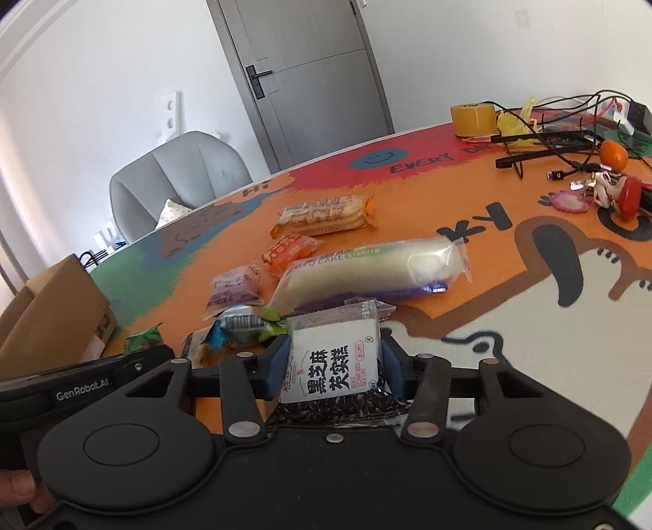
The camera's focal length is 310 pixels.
- How far does the camera sit from the orange packet located at (x=338, y=214)? A rough figure will do.
- 0.28 metres
- What length does the orange packet located at (x=338, y=214) have? A rough figure will do.
- 0.09 metres
